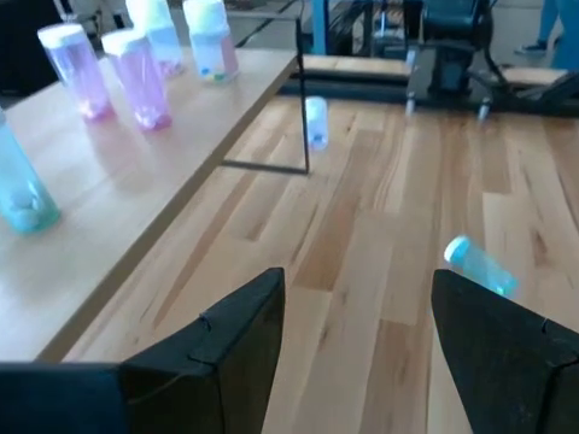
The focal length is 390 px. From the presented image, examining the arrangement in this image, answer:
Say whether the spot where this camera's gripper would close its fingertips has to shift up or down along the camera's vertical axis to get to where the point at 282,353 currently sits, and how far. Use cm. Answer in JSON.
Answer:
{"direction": "down", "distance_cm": 8.6}

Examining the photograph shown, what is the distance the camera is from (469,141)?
0.496 m

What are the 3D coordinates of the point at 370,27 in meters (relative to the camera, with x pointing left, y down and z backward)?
(-0.506, -1.176, -2.373)

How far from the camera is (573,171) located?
426 millimetres

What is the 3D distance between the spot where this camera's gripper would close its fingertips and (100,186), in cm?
19.2

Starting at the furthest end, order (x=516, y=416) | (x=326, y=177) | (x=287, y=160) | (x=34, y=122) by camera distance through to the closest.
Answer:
1. (x=287, y=160)
2. (x=326, y=177)
3. (x=34, y=122)
4. (x=516, y=416)

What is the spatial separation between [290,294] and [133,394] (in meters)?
0.314

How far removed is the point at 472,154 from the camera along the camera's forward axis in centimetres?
47.2

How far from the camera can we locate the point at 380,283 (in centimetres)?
34.2

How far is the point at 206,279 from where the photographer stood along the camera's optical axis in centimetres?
36.9

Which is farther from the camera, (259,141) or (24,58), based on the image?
(24,58)

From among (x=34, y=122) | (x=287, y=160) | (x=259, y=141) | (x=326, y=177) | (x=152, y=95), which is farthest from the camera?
(x=259, y=141)

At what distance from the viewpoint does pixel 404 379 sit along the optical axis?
0.276m

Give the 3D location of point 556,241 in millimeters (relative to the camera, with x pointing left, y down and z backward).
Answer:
(-259, 24, -352)

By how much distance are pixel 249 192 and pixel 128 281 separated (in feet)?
0.522

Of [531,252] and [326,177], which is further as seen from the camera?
[326,177]

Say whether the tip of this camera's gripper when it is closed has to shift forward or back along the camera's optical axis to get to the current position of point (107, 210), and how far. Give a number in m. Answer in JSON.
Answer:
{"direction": "forward", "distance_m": 0.115}

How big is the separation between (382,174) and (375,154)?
4.3 centimetres

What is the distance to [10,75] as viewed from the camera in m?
2.754

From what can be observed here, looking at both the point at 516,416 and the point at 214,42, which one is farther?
the point at 214,42

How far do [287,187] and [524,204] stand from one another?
0.263 metres

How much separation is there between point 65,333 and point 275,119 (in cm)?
46.8

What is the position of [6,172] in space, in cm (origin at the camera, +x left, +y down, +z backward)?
(13.3, -2.1, -19.9)

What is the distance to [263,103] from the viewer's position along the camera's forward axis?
32.6 cm

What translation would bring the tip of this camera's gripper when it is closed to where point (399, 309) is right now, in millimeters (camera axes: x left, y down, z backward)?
(-71, 58, -212)

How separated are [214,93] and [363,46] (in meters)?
2.323

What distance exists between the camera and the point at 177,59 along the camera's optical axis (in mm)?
368
